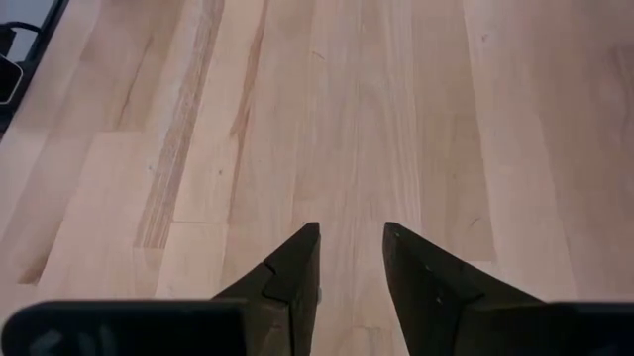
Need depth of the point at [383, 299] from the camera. 21.2cm.
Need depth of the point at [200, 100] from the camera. 28.8cm.
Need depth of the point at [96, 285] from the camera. 23.6cm.
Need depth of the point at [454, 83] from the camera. 26.7cm.
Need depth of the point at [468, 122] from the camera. 25.3cm.
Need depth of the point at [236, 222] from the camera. 24.2cm.
